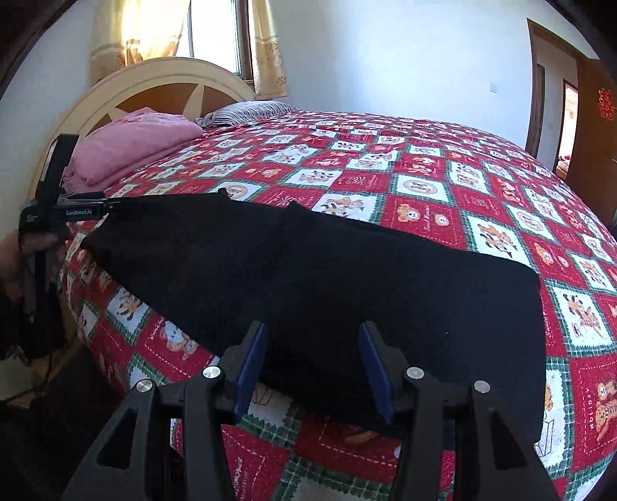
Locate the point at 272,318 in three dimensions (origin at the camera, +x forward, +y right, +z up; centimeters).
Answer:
(14.9, -2.4, -3.4)

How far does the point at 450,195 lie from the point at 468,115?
216.4 centimetres

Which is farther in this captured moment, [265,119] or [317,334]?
[265,119]

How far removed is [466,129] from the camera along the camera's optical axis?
948 millimetres

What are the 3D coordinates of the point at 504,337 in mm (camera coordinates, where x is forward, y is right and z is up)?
(112, 129, -49)

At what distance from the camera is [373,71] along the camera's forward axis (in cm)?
161.1

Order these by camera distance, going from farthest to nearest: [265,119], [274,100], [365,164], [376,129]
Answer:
[274,100]
[265,119]
[376,129]
[365,164]

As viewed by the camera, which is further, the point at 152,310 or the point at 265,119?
the point at 265,119

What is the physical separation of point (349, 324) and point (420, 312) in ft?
0.149

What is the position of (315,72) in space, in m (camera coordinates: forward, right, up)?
(1.793, 0.059, 1.915)

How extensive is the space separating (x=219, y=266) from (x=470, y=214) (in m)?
0.295

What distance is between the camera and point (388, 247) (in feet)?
0.563

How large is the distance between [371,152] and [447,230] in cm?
33.0

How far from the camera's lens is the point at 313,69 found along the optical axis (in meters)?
1.776

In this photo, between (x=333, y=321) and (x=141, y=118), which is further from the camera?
(x=141, y=118)

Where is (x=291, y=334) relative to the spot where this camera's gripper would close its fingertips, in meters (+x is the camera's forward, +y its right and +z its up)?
(0.010, -0.012, -0.006)

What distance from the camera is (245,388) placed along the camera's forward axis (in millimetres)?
74

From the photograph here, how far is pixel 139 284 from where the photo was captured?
20.7 centimetres

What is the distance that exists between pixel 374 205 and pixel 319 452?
25.4 centimetres

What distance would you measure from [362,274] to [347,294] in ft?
0.061

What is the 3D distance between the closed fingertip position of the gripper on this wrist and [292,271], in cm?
5.4

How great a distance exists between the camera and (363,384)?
0.116 m

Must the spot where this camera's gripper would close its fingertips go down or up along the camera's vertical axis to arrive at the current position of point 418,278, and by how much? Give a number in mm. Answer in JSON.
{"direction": "up", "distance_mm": 27}

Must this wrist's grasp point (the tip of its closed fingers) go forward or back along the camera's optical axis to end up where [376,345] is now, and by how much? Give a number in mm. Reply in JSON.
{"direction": "back", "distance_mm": 37}

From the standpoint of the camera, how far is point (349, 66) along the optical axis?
5.406ft

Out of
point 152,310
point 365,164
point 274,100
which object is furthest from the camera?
point 274,100

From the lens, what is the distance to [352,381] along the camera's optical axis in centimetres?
11.8
